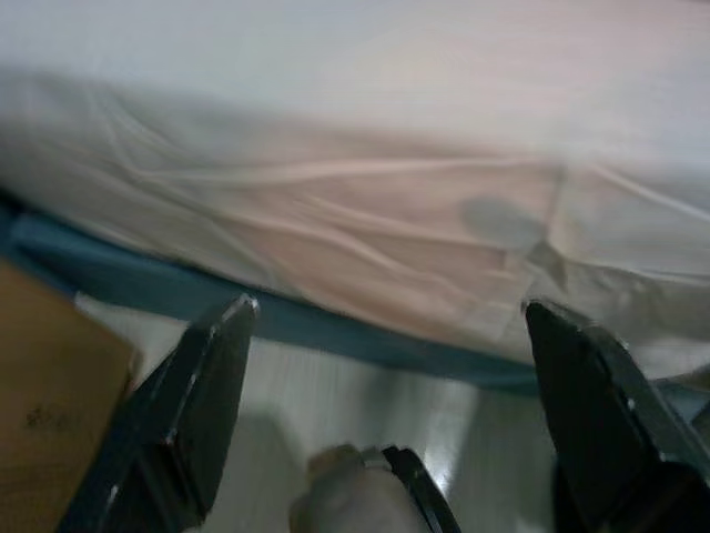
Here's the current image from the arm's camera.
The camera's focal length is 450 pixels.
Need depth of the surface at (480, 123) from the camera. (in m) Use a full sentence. Measured from the camera, the surface at (480, 123) is 0.200 meters away.
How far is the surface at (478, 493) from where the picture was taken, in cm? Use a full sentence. Relative to the camera, the surface at (478, 493) sits at a depth of 52.9 centimeters.
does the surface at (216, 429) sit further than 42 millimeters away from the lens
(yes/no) Yes.
